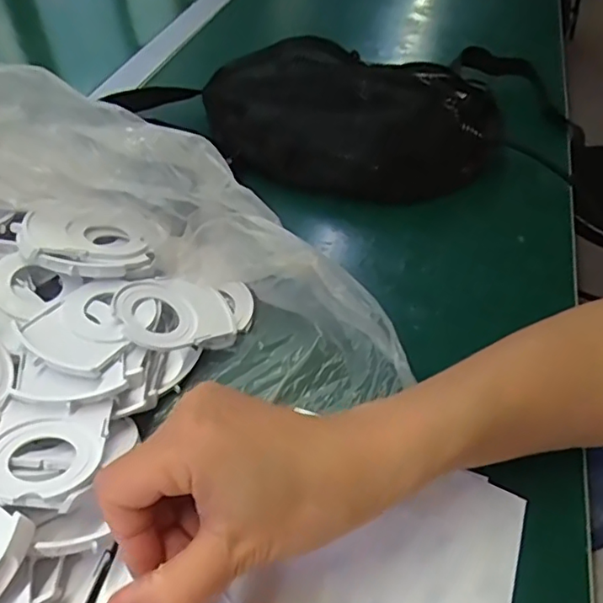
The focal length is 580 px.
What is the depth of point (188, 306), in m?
0.358
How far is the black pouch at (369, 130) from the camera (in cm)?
52.9
